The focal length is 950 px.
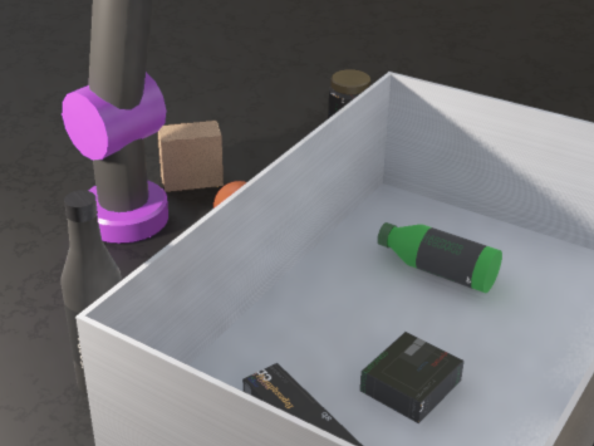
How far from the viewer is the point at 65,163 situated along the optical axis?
1384 mm

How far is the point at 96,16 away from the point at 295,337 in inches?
16.77

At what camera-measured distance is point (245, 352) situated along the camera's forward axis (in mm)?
1044

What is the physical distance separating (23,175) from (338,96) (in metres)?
0.474

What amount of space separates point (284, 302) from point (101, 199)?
28.7 cm

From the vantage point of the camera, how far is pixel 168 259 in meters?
0.924

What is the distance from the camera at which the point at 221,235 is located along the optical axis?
0.999 metres

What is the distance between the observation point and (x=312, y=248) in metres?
1.206

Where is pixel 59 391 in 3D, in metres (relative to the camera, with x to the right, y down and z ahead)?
(-0.253, 0.180, 0.991)

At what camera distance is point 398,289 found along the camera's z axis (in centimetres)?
114.2

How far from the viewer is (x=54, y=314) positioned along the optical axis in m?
1.095

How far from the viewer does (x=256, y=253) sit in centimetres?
108.0

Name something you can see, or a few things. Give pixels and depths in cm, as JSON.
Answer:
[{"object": "bottle", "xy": [443, 254], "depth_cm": 112.9}, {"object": "box", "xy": [411, 376], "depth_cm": 97.6}]

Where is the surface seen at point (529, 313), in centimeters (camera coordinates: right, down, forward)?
(26.5, 10.4, 111.0)

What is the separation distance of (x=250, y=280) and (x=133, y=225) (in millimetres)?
203
